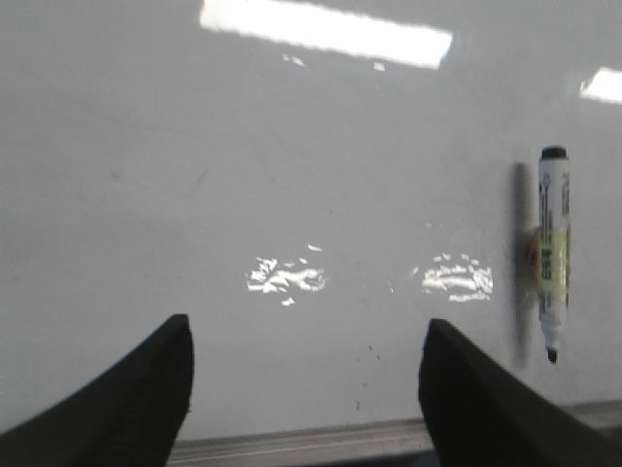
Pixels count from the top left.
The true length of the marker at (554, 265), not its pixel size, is 133 millimetres.
